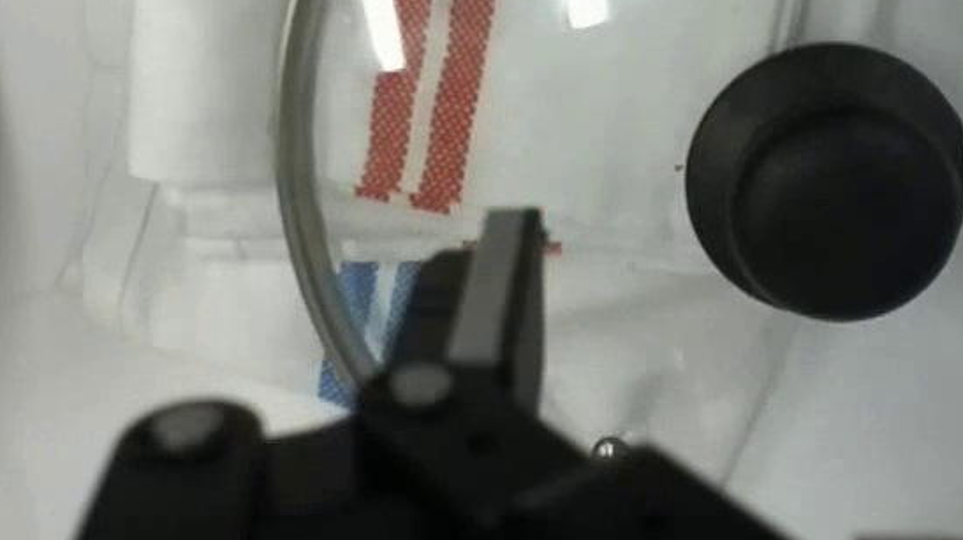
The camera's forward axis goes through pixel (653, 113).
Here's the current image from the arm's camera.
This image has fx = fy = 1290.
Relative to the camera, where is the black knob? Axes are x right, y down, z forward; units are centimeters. (3.6, 1.4, 25.8)
